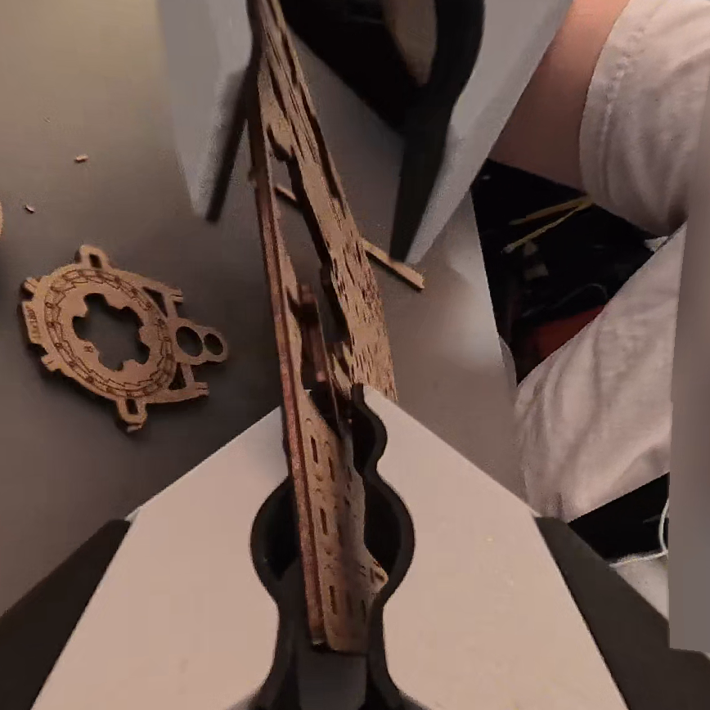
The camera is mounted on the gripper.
Question: Distance, the spot at [336, 523] to the spot at [573, 249]? Use centimetres.
Answer: Looks like 187.2 centimeters.

Question: Am I right that the spot at [223, 56] is closer to the camera than the spot at [75, 632], or not?
Answer: no

Question: how about the spot at [425, 119], is it farther than 9 centimeters from the camera
Answer: yes

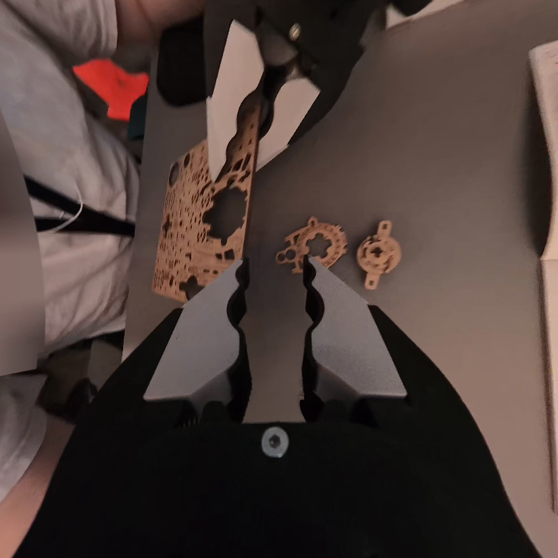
Question: Distance, the spot at [263, 96] to the spot at [362, 447]? Use centimetres.
Answer: Looks like 22.5 centimeters.

Question: Am I right that the spot at [288, 398] is closer to the camera than the spot at [514, 310], or not?
Answer: no

Question: how about the spot at [504, 461], is it farther than 10 centimeters from the camera
Answer: yes

